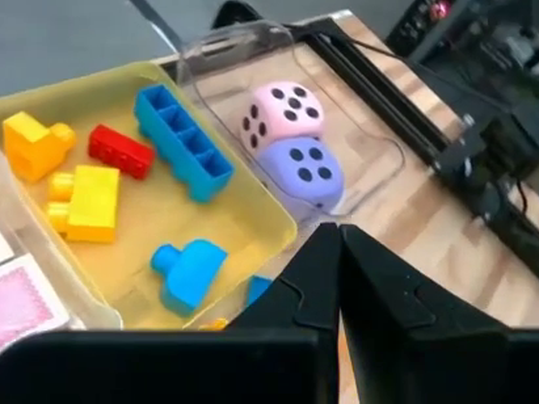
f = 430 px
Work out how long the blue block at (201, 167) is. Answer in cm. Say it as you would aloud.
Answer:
thirteen centimetres
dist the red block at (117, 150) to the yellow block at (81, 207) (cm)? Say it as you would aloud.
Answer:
seven centimetres
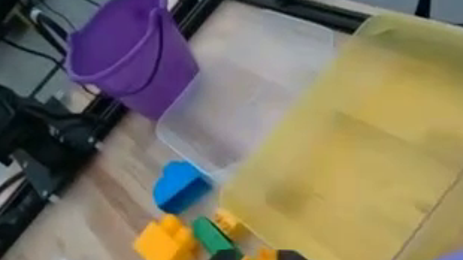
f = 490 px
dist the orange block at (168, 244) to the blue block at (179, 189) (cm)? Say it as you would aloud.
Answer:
seven centimetres
